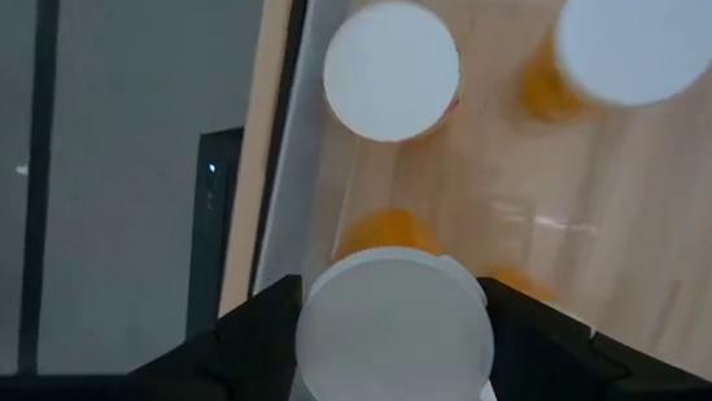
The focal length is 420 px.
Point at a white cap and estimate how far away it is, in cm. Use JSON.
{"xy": [392, 65], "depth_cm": 12.7}
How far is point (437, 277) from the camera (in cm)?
8.4
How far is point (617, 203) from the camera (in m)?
0.188
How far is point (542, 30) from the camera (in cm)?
18.3
